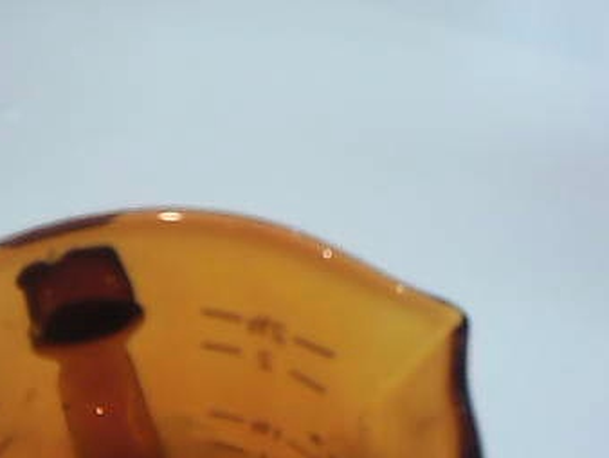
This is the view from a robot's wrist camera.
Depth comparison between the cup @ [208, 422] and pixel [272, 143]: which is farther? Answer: pixel [272, 143]
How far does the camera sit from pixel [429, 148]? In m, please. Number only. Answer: 0.230
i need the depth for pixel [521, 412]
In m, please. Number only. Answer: 0.160
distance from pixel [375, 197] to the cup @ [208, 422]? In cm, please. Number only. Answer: 11.9
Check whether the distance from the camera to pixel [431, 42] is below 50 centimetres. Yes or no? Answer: Yes
